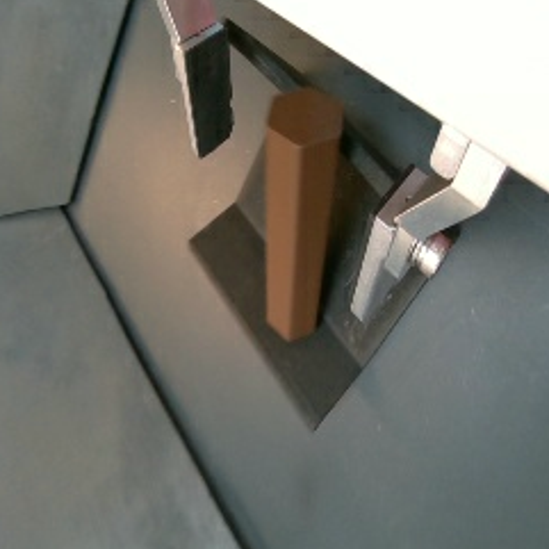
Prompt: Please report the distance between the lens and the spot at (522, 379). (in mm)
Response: 175

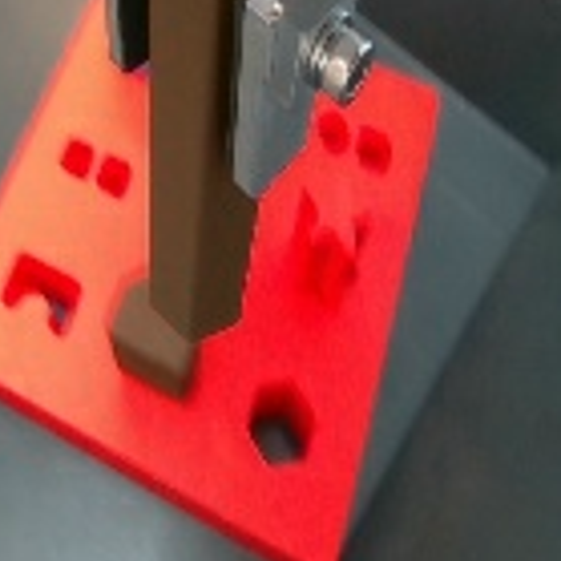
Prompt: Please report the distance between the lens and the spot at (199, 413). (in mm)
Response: 330

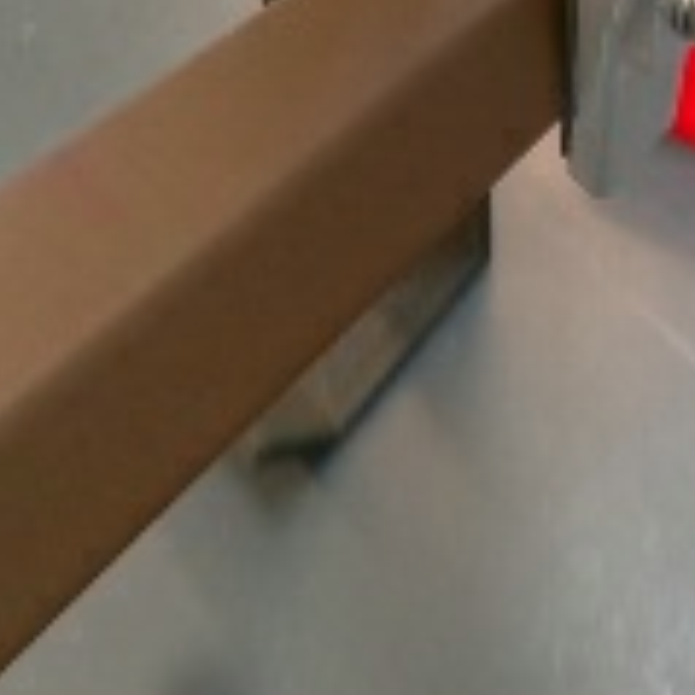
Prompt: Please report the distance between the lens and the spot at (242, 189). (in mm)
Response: 99

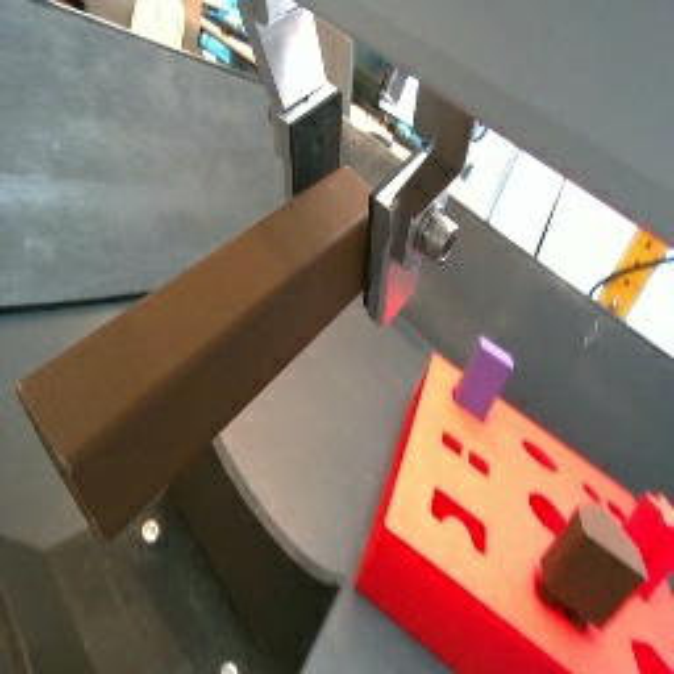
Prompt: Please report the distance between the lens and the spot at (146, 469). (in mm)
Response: 90

